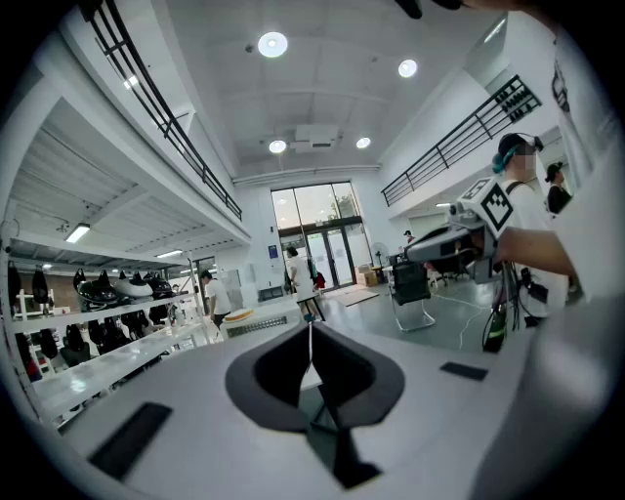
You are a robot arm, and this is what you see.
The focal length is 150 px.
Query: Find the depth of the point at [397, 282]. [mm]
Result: 1792
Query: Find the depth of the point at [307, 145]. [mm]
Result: 4307
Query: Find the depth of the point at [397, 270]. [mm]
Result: 1759
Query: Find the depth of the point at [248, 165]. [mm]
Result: 5015
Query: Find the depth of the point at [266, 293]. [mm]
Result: 4653
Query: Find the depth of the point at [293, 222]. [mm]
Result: 5472
